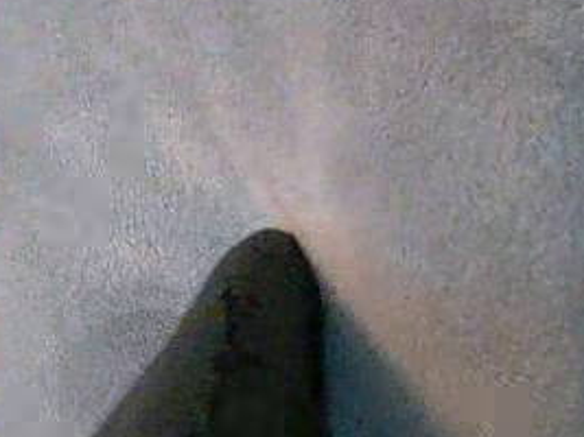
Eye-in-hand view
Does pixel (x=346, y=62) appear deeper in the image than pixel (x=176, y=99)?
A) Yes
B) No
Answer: B
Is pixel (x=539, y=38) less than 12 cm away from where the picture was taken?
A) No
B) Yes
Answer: B
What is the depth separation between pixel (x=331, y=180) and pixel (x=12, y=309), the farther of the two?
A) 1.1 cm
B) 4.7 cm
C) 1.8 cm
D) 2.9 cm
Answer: B
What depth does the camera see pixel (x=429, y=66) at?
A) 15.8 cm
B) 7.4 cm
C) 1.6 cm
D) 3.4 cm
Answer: B
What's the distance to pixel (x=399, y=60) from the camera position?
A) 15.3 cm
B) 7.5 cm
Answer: B
